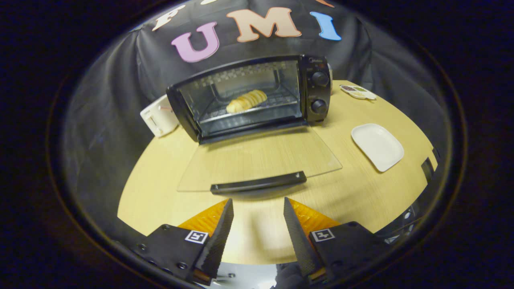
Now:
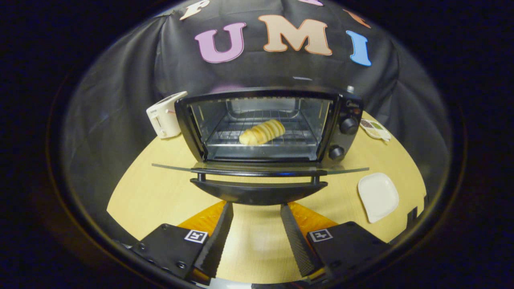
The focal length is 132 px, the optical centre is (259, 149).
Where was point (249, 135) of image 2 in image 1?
[234, 104]
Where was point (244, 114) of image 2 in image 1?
[230, 97]
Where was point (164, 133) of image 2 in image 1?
[160, 130]
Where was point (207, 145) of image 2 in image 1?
[200, 122]
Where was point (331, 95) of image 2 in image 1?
[294, 57]
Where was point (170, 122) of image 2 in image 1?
[164, 118]
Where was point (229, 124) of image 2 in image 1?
[218, 107]
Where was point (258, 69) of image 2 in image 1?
[236, 59]
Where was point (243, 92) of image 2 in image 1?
[220, 68]
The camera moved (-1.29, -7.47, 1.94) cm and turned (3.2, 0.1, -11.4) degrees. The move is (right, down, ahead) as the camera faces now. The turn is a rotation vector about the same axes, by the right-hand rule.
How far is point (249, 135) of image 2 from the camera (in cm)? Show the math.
Match in image 1: (234, 104)
Lens distortion: too large to triangulate
Depth by eye ≈ 24.7 cm
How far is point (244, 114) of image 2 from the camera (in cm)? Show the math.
Match in image 1: (230, 97)
Lens distortion: too large to triangulate
Depth by eye ≈ 43.7 cm
